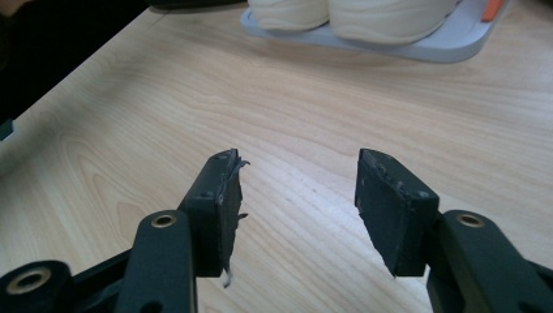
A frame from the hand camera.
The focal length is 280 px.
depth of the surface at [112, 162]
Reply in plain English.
I'd estimate 27.4cm.
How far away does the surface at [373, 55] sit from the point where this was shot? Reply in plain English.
23.3cm, roughly.
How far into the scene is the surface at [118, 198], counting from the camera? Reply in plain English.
24.2cm or so.
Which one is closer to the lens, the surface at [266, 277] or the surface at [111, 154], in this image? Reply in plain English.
The surface at [266, 277], it seems.
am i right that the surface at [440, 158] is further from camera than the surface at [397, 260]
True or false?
True
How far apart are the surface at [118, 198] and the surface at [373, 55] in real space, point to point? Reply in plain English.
It comes to 24.7cm.
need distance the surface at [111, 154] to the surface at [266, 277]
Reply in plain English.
roughly 21.1cm
